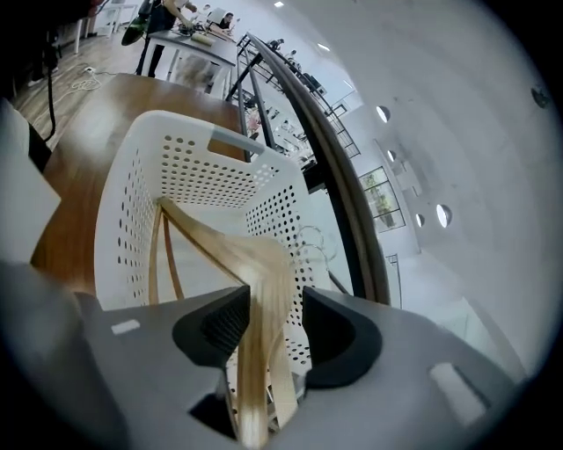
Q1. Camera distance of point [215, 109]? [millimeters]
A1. 427 millimeters

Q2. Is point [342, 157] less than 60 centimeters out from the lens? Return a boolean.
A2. True

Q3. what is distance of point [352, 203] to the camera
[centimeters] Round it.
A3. 27 centimeters

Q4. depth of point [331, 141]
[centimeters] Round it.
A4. 30 centimeters

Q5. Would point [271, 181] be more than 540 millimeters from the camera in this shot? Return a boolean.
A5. False

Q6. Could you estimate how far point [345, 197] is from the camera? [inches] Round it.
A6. 11 inches

